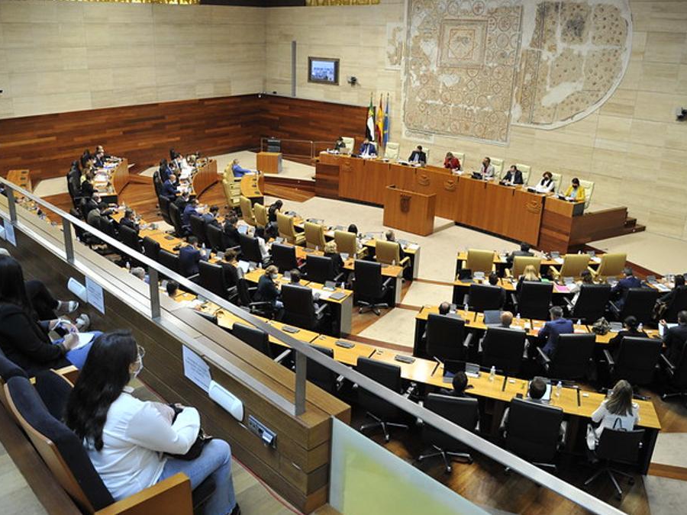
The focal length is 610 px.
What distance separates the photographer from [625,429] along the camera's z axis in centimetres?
541

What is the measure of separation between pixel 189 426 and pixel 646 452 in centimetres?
471

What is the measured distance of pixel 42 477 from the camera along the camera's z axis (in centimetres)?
271

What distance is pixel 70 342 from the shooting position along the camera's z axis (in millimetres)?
3680

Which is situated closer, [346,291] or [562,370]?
[562,370]

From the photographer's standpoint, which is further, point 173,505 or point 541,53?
point 541,53

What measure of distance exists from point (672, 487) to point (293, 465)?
440 cm

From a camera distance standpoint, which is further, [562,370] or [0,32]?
[0,32]

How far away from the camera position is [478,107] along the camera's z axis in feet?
49.0

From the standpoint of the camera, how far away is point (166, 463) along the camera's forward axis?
8.79 ft

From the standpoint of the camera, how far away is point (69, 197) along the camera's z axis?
542 inches

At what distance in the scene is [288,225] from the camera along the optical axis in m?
11.1

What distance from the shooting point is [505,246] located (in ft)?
40.5

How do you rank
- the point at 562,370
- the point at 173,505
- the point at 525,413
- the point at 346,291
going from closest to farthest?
1. the point at 173,505
2. the point at 525,413
3. the point at 562,370
4. the point at 346,291

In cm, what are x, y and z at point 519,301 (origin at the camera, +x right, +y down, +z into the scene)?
(237, 60, 841)

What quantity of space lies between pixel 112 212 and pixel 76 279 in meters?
6.59

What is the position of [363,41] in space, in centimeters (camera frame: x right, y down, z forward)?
(55, -596, 1693)

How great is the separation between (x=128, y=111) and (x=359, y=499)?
15650 millimetres

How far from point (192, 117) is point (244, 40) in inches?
117

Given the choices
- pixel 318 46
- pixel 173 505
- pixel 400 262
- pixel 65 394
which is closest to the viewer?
pixel 173 505

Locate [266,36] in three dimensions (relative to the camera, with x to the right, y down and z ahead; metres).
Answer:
(-2.46, -7.01, 19.26)

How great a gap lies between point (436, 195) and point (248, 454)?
10411 millimetres

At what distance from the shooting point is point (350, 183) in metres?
14.8
